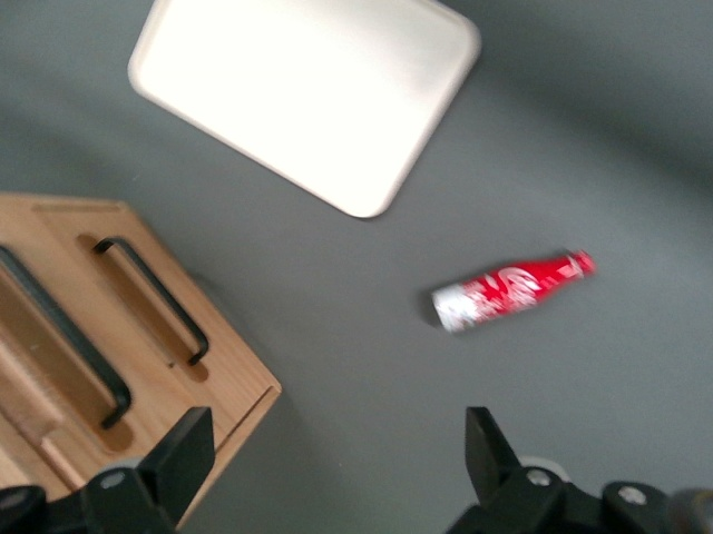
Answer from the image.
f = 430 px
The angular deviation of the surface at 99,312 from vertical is 3°.
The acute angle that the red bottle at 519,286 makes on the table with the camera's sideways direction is 20°.
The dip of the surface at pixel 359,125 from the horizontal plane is 0°.
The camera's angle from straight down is 10°.
